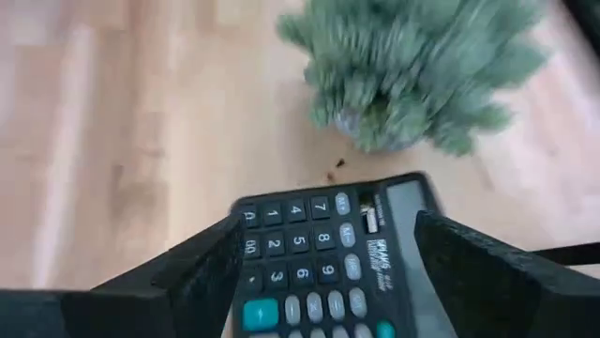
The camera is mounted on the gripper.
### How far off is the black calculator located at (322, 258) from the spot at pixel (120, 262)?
approximately 146 millimeters

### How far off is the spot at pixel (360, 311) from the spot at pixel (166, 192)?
approximately 169 millimeters

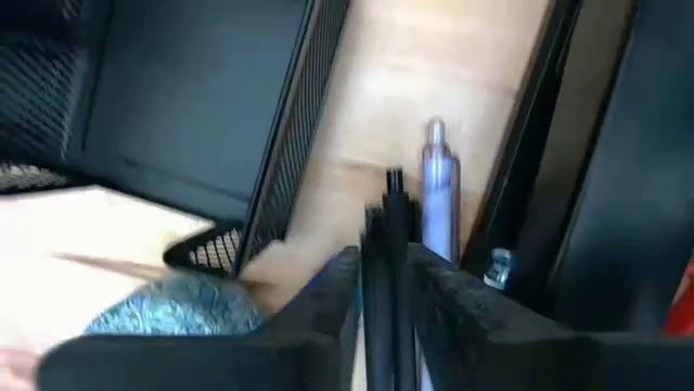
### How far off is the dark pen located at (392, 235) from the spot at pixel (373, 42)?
approximately 72 millimeters

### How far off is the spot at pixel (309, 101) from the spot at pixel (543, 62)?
approximately 84 millimeters

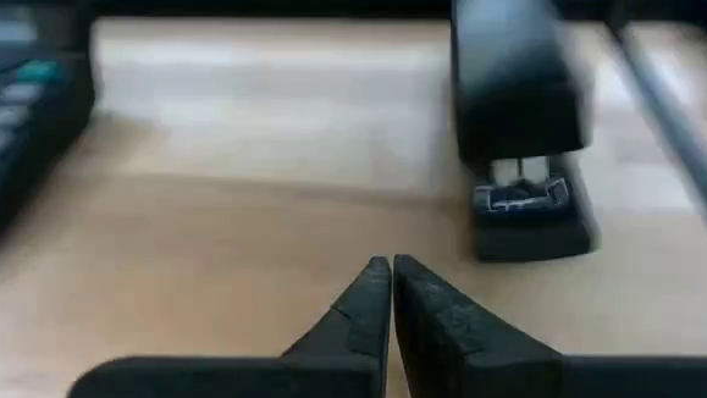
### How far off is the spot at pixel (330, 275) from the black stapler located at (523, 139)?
approximately 82 millimeters

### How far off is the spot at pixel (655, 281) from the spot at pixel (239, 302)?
approximately 142 millimeters

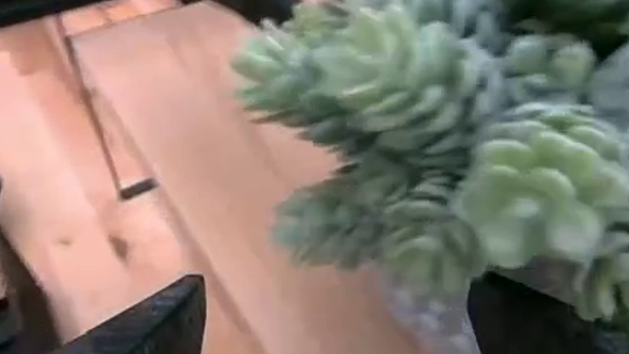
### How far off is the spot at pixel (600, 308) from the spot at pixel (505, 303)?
approximately 16 millimeters

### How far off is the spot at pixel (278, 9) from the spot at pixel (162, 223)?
approximately 267 millimeters

